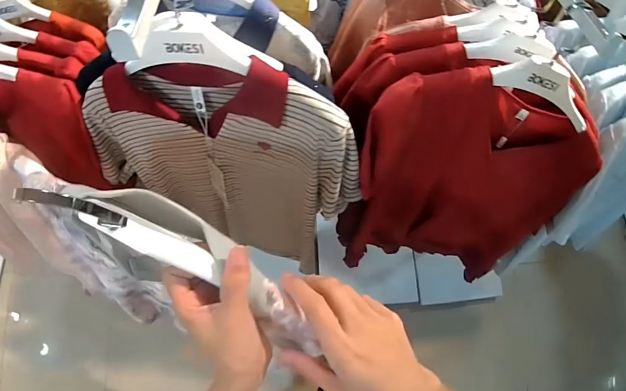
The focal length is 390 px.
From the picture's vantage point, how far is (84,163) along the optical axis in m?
0.612

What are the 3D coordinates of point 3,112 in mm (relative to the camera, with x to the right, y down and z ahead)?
(-543, -161, 516)

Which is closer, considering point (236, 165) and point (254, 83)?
point (254, 83)

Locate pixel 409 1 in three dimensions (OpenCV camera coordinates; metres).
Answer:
(0.166, -0.317, 0.565)

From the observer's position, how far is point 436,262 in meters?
1.675

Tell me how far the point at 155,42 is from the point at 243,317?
338 millimetres

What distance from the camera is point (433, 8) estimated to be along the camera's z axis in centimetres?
58.0

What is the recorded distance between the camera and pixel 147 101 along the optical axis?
1.596 feet

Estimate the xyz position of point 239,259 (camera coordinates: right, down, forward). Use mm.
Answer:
(-53, 47, 277)

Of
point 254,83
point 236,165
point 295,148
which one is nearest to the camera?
point 254,83

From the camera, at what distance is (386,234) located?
79.4 centimetres

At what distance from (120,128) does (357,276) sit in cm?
134.8

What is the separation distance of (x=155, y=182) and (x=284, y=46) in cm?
36.4

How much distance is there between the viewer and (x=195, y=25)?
0.399 meters

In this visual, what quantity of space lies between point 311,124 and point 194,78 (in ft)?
0.540

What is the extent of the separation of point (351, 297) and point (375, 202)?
1.210 ft

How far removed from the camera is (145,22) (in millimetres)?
272

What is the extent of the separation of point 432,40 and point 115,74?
0.434 metres

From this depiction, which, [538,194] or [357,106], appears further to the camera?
[538,194]

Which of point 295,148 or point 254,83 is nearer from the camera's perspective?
point 254,83

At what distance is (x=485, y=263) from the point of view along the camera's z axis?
0.883m

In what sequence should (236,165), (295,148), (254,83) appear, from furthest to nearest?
(236,165)
(295,148)
(254,83)

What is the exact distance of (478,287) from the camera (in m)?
1.656
